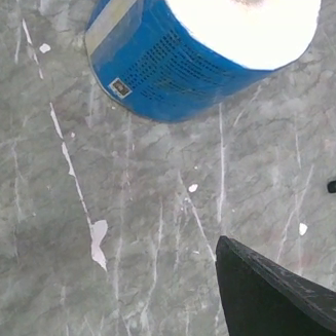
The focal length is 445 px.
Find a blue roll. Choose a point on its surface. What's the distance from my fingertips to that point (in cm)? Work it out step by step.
Where the fingertips would meet: at (87, 245), depth ≈ 14.9 cm
Blue roll: at (185, 57), depth ≈ 23.2 cm
Forward = object depth - fingertip depth = 23.2 - 14.9 = 8.3 cm
Right of the fingertips ≈ 4.8 cm
Down from the fingertips ≈ -8.9 cm
Distance = √(forward² + right² + down²) = √(8.3² + 4.8² + (-8.9)²) = 13.1 cm
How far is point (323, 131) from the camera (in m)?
0.380
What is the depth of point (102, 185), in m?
0.299
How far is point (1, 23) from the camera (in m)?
0.287
